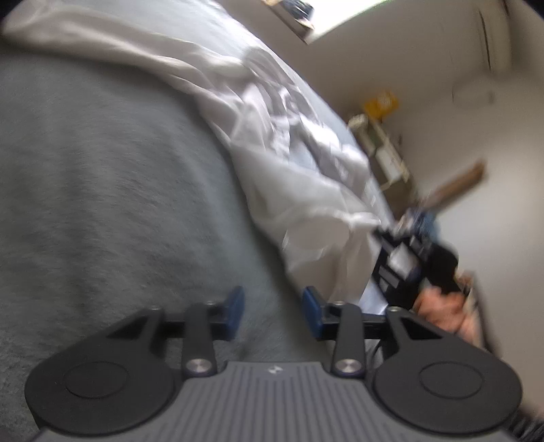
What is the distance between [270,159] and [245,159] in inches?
0.97

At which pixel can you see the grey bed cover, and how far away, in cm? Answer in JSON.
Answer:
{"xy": [102, 190], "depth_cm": 12.4}

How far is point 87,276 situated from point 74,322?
0.085ft

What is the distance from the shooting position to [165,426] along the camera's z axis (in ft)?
0.119

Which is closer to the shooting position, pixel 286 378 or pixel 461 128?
pixel 286 378

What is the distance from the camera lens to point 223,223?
19.7cm

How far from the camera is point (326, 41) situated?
1312 mm

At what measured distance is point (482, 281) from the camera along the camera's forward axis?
4.374 feet

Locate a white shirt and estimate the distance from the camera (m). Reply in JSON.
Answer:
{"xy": [292, 177], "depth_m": 0.202}

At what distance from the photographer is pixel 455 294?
0.714 feet

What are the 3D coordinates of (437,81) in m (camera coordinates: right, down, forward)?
(1.471, -1.347, 1.613)

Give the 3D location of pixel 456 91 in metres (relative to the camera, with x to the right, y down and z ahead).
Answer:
(1.753, -1.339, 1.662)

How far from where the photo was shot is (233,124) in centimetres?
24.5

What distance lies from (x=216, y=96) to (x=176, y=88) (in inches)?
1.81

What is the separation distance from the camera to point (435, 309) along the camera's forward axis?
20.2cm

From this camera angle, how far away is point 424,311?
20.9 centimetres

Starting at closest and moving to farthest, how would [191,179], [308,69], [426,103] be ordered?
[191,179], [308,69], [426,103]

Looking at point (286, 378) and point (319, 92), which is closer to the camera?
point (286, 378)

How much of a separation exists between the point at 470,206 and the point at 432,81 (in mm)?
1156
